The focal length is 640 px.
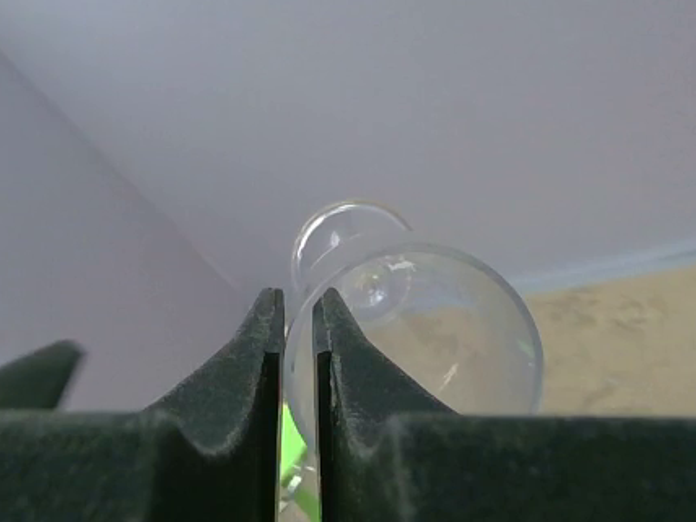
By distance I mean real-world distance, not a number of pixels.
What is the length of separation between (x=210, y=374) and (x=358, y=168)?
72.9 centimetres

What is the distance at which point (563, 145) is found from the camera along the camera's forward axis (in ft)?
2.261

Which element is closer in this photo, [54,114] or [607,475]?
[607,475]

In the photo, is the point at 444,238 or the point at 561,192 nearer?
the point at 561,192

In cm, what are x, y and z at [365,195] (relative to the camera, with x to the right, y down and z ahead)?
(2.1, -8.6, 84.1)

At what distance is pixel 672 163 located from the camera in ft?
2.177

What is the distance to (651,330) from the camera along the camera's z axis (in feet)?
2.242

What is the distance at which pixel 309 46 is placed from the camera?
0.697 metres

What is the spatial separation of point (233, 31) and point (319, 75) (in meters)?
0.111

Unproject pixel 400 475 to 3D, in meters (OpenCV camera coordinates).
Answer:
(0.003, 0.012, 0.035)

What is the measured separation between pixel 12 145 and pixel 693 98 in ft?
2.707

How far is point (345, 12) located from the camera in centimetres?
65.3

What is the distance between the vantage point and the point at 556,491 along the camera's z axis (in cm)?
3.4

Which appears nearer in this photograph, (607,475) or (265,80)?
(607,475)

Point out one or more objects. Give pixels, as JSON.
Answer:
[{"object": "glass", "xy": [425, 324]}]

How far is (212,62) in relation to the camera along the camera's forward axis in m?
0.758

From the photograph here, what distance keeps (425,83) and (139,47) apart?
36.5cm

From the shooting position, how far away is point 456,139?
72.9 cm
